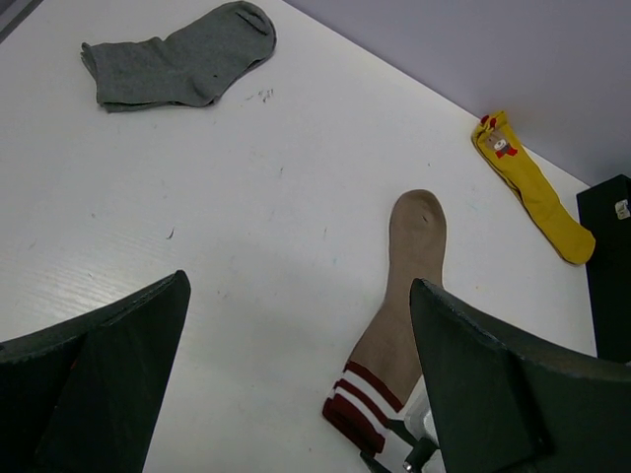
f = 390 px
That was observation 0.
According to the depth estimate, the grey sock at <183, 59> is 17.1 in from the camera.
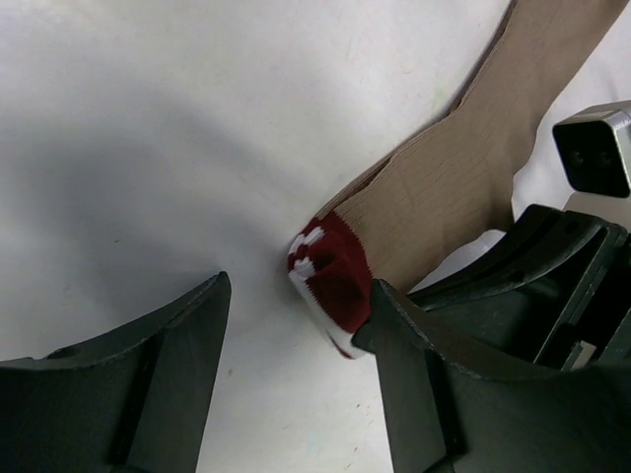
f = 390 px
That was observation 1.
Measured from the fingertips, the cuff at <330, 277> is 0.6 in away.
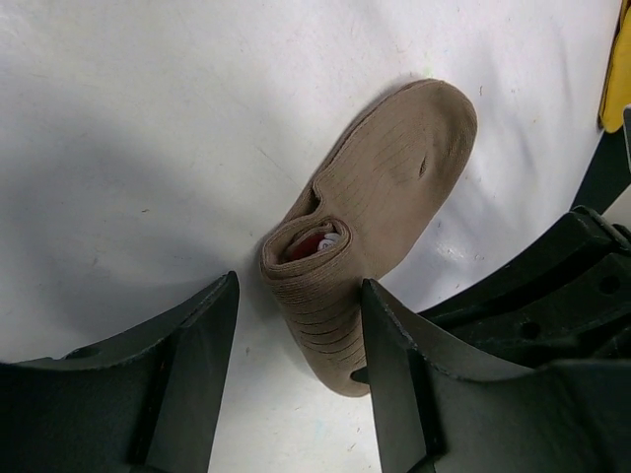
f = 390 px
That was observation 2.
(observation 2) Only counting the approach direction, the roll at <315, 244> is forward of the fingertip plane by 0.8 in.
